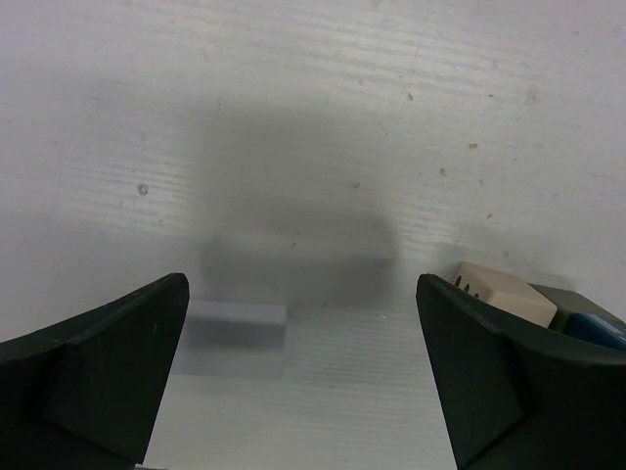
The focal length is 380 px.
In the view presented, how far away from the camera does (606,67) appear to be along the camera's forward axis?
0.150 meters

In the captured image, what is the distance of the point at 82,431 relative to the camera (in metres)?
0.083

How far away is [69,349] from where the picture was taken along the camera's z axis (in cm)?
7.9

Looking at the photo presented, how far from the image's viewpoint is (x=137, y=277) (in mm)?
164

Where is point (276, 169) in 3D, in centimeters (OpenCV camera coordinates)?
(-1.7, -2.7, 15.3)

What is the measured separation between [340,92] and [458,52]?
0.155 feet

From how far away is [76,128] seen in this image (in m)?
0.144

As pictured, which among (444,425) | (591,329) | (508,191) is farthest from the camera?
(444,425)

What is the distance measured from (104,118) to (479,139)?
148mm

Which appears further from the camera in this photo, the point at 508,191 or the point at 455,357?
the point at 508,191

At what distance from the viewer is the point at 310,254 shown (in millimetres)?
165

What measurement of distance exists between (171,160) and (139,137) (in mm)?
14

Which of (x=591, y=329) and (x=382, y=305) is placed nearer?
(x=591, y=329)

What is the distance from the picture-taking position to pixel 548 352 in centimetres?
6.9

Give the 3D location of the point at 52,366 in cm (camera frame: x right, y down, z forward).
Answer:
(-5.2, 2.5, 7.4)

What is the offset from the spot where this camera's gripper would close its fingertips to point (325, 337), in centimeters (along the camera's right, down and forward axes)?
(1.1, 2.2, 3.0)

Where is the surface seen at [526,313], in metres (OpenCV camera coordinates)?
(0.081, 0.030, 0.148)

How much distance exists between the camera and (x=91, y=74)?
138mm

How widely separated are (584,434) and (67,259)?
7.09 inches

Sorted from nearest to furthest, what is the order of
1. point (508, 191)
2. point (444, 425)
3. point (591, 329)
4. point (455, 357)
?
point (455, 357) → point (591, 329) → point (508, 191) → point (444, 425)

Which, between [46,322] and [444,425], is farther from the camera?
[444,425]

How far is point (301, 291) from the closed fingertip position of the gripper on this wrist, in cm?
2.2

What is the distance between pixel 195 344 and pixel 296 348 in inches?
1.85

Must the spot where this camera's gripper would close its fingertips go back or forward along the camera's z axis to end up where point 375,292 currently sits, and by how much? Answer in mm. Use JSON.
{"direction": "forward", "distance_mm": 24}

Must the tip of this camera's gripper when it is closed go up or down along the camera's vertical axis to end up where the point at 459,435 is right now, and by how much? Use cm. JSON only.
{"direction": "down", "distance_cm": 3.2}

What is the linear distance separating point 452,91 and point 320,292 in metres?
0.099

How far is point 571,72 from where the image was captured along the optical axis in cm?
14.9
